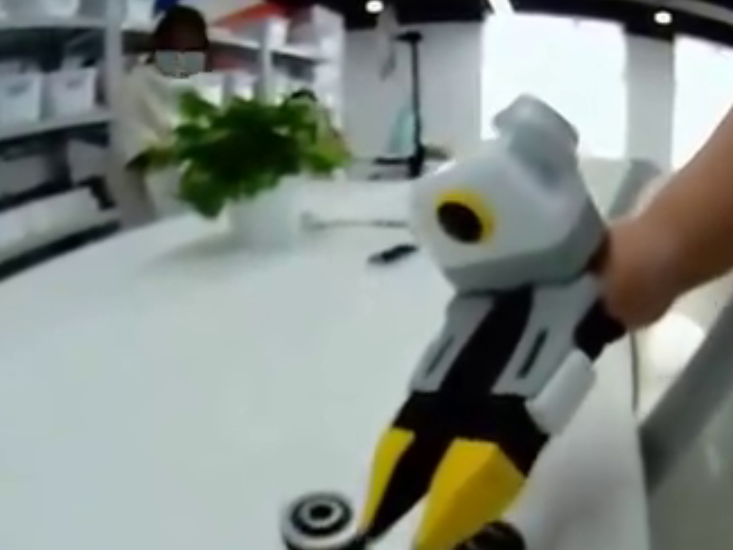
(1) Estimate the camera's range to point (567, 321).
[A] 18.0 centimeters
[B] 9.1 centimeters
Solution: A
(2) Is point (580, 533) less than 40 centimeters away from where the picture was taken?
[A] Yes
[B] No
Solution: A
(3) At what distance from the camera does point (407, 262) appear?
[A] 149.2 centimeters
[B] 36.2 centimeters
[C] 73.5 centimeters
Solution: C
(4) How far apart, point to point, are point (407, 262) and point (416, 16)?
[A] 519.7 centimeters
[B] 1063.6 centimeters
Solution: A
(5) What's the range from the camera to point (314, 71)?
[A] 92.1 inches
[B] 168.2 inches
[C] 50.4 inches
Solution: B
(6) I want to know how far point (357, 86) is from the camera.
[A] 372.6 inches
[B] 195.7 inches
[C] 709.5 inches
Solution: B
